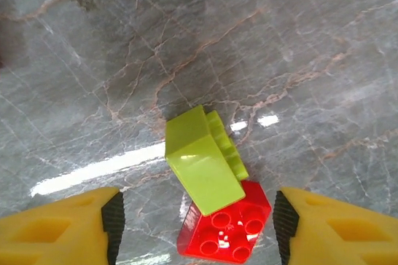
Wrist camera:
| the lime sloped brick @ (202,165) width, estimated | 2.5 centimeters |
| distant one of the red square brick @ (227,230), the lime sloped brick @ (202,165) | the red square brick |
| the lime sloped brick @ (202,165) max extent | 4.2 centimeters |
